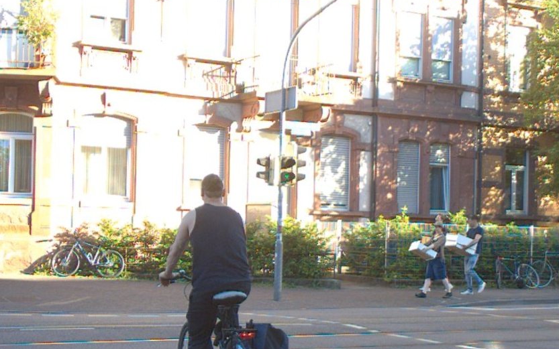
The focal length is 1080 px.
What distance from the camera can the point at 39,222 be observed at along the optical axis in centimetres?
2602

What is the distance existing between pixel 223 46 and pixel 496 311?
11.5 m

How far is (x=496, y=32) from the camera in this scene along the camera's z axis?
3376 centimetres

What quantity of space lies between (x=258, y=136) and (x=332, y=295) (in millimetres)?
6973

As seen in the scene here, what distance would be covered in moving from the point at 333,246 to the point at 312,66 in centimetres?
482

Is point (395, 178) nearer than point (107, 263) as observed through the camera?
No

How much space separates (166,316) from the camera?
700 inches

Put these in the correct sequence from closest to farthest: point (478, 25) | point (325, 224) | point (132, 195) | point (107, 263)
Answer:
point (107, 263)
point (132, 195)
point (325, 224)
point (478, 25)

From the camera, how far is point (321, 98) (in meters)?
29.0

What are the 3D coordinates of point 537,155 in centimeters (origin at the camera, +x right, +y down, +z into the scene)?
(726, -50, 3071)

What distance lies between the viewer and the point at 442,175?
3302 centimetres

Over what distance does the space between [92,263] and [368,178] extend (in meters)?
9.06

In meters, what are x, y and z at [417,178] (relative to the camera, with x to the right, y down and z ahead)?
(4.06, 0.12, 32.11)

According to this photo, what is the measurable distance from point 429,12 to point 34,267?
545 inches

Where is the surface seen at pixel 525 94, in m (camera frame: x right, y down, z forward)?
(7.67, -2.37, 34.20)

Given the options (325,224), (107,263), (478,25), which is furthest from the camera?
(478,25)

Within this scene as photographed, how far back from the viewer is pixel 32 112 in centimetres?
2635

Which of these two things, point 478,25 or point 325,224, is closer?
point 325,224

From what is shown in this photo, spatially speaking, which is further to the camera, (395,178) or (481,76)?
(481,76)

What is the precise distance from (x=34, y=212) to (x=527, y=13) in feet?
55.9

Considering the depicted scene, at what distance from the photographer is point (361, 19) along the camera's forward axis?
102 ft

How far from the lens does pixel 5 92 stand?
2609cm

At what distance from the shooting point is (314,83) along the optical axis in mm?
29488
